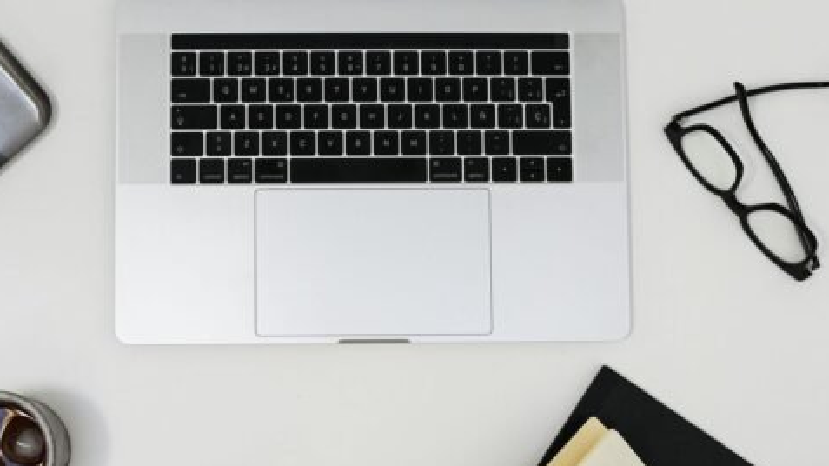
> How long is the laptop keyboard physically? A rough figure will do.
Physically, the laptop keyboard is about 27 cm in length.
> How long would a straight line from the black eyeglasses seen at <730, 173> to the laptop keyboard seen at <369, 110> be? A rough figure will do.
Taking depth into account, the black eyeglasses seen at <730, 173> and the laptop keyboard seen at <369, 110> are 25 cm apart.
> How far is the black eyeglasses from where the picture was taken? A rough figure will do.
The black eyeglasses lies at roughly 100 cm from the camera.
